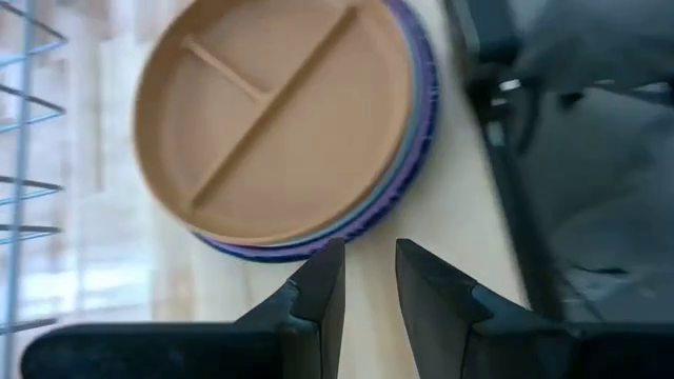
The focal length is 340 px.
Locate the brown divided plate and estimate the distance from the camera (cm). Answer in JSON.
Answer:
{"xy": [276, 111], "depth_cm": 22.1}

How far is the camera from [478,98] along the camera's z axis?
225 millimetres

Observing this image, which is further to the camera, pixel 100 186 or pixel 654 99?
pixel 100 186

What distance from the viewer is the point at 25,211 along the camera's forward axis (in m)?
0.33

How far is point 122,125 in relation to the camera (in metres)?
0.32

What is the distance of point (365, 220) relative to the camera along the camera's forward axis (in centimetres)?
19.9

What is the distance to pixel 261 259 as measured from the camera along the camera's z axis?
8.47 inches

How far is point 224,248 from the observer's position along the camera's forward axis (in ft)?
0.72

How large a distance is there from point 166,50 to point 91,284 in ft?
0.70

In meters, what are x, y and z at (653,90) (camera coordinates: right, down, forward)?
(0.190, -0.062, 0.204)

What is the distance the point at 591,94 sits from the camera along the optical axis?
0.696 feet

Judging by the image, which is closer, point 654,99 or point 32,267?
point 654,99

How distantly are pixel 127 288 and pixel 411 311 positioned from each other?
0.927ft

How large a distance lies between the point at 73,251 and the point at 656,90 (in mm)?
461

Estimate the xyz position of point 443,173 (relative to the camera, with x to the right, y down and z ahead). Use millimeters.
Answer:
(70, -13, 231)

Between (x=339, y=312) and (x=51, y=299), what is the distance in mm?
351

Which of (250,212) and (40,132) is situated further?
(40,132)

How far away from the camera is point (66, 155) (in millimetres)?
329
